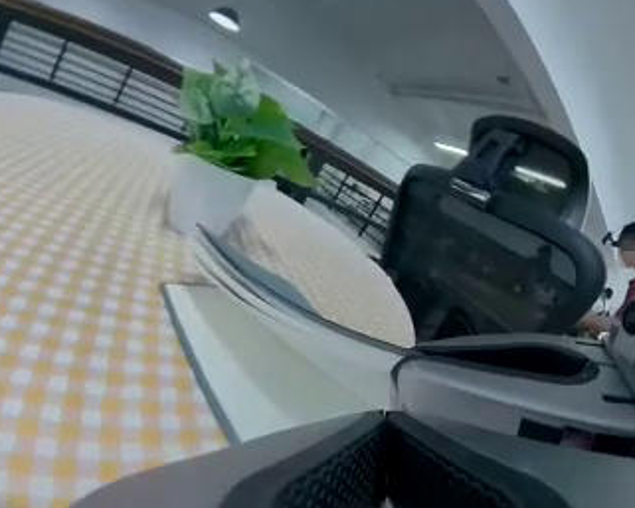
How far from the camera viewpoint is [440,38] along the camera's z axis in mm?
2981

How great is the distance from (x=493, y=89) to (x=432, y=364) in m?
4.423

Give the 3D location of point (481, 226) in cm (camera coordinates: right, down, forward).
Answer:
(30.0, -5.4, 49.5)

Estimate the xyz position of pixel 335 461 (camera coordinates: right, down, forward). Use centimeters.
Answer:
(0.3, 5.6, 7.1)

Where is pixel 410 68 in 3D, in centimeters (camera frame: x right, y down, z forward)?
(132.9, -293.1, 407.8)

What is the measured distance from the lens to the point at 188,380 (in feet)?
0.614

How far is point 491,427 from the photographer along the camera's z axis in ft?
0.306

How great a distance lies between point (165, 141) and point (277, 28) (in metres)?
4.913

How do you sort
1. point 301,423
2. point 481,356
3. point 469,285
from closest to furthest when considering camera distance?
point 481,356 < point 301,423 < point 469,285

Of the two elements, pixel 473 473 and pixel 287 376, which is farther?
pixel 287 376

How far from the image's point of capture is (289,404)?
200 millimetres

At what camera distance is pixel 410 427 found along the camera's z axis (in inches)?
3.46

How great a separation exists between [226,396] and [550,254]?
18.34 inches

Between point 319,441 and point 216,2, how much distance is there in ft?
19.240

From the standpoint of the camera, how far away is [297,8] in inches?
153.69

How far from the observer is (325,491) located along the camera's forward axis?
0.216ft

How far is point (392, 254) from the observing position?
0.734 meters

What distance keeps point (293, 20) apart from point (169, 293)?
215.36 inches

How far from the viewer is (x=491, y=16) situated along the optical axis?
4.099 ft

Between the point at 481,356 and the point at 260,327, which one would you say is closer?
the point at 481,356

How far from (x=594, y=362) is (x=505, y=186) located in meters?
0.444

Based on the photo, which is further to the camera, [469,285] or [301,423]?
[469,285]

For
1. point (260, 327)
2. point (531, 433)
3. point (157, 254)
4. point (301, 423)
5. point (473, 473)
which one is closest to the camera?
point (473, 473)
